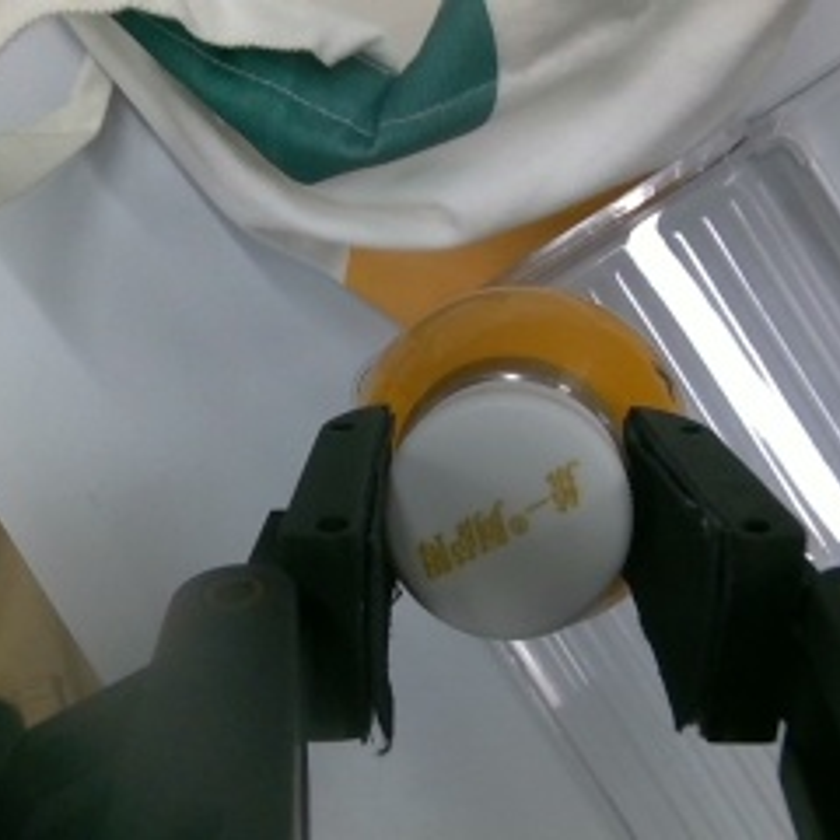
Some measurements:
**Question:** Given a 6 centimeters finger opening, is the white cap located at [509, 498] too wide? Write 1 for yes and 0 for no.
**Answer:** 0

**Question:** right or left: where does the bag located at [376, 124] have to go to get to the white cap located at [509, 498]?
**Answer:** right

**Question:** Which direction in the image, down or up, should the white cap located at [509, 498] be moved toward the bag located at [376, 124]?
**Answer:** up

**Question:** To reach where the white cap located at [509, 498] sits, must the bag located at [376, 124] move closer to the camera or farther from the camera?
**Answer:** closer

